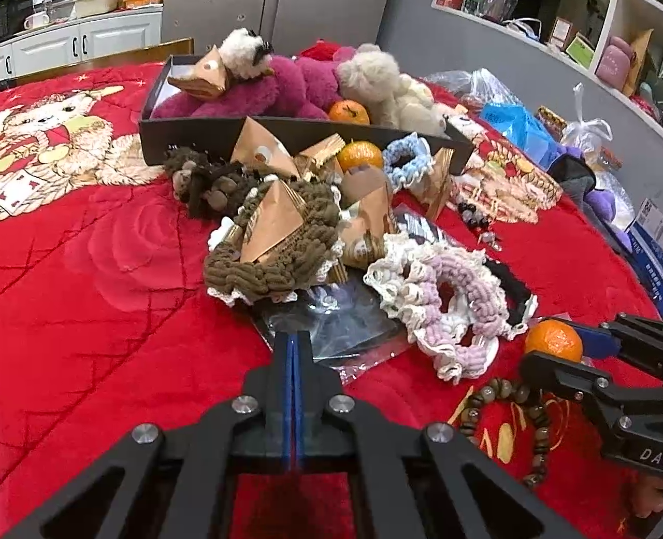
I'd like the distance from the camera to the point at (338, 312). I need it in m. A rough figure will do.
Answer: 0.16 meters
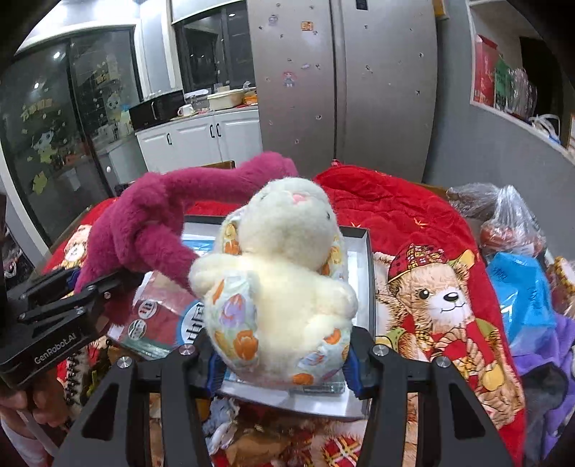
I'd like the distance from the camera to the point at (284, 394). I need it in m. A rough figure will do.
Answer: 0.16 meters
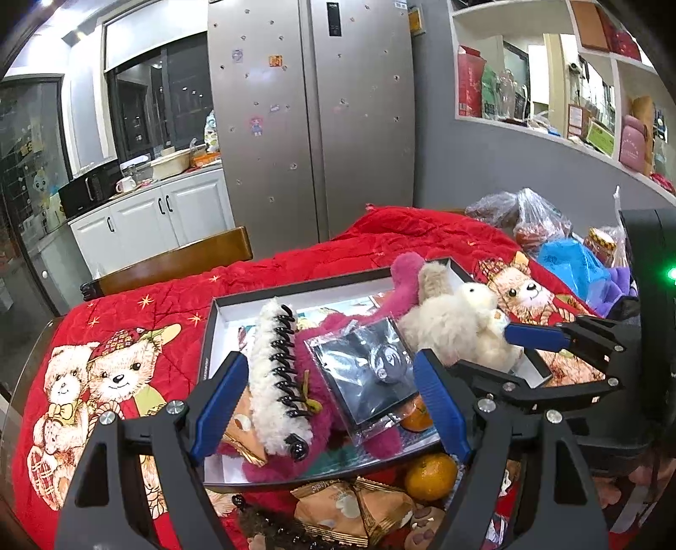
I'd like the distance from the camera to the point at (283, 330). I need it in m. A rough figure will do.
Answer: 0.18 meters
